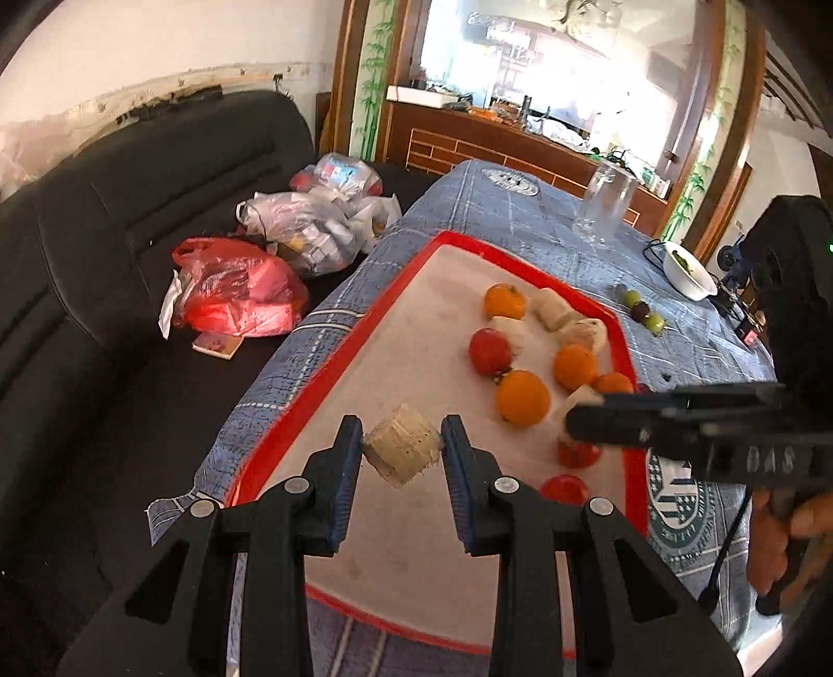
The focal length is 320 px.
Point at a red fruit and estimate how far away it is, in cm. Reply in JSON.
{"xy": [573, 454], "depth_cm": 15.9}
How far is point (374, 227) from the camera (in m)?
0.880
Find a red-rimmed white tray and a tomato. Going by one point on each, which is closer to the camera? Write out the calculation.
Red-rimmed white tray: at (400, 574), depth: about 11.6 cm
Tomato: at (490, 351), depth: about 19.7 cm
Compare the depths: 11.6 < 19.7
Closer: red-rimmed white tray
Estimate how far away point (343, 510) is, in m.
0.076
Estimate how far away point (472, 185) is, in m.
0.502
